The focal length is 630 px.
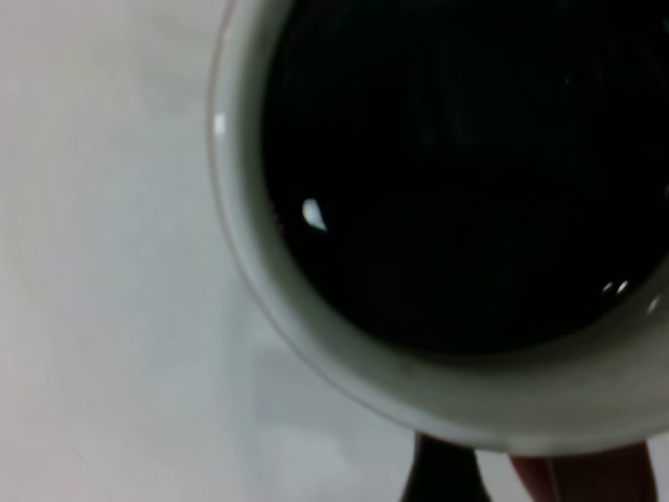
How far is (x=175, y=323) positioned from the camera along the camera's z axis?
0.189 meters

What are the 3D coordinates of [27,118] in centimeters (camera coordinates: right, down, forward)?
(-8.2, -3.8, 17.6)

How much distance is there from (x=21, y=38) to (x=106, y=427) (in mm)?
114

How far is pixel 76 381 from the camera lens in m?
0.192

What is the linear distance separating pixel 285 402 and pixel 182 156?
0.079 metres

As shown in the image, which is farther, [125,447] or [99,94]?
[125,447]

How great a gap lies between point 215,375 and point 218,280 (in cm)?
3.0

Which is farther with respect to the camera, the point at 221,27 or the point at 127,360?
the point at 127,360

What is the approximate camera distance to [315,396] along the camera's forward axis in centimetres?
19.4

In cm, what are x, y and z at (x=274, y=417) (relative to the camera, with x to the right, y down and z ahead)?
(-1.7, 5.0, 19.6)

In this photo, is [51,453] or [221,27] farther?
[51,453]

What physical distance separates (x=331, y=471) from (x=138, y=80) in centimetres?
12.9

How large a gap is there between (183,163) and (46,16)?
0.052m

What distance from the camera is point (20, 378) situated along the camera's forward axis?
0.192 meters

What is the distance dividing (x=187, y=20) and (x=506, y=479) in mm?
163

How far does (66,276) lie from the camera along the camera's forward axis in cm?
18.5

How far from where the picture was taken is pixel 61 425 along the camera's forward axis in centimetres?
19.5

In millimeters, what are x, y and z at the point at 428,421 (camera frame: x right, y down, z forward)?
(15, 25, 97)

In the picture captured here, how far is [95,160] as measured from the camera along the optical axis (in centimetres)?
17.8

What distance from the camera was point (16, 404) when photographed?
7.61 inches

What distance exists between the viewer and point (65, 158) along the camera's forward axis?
178 mm
